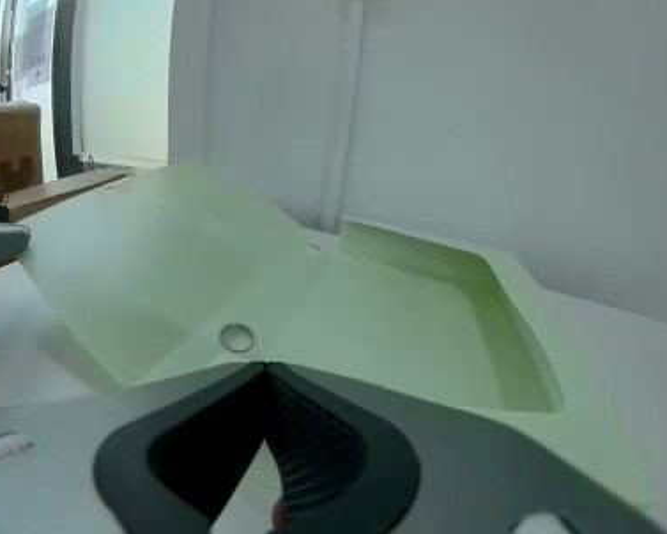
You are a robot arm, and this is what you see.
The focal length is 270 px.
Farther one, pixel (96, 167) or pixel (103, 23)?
Pixel (96, 167)
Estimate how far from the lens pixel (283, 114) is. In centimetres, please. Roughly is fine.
43 cm
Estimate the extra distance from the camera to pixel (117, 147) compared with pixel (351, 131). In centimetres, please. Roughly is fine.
38 cm
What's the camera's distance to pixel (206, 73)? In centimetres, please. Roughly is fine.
38 cm
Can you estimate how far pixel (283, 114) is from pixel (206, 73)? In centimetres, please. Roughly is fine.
18 cm
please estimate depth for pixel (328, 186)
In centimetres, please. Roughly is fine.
47 cm
